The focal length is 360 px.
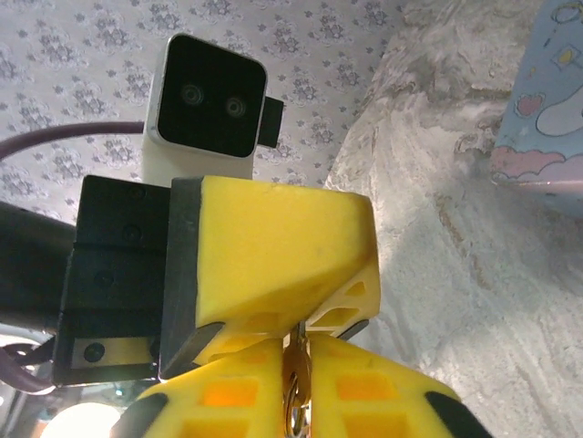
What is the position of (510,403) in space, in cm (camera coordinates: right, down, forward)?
(14.3, 12.2, 23.1)

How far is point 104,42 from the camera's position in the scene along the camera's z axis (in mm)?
562

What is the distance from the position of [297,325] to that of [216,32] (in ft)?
2.027

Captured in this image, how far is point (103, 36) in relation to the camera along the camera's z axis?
56.0 centimetres

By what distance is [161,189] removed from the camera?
0.412ft

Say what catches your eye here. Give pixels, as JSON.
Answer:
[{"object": "key", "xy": [296, 393]}]

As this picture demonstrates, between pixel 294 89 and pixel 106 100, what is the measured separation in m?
0.318

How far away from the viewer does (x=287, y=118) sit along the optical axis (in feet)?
2.111

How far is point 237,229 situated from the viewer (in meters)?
0.071

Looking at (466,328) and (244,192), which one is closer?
(244,192)

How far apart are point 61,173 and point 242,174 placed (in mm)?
594

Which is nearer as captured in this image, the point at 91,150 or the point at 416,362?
the point at 416,362

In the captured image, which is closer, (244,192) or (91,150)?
(244,192)

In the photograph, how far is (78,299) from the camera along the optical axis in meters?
0.112

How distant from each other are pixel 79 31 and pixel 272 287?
2.164 feet

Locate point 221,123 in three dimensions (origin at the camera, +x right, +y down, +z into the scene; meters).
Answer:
(-0.027, -0.036, 0.135)

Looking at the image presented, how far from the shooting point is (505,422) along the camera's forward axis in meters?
0.230

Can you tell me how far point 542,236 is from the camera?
0.250 meters
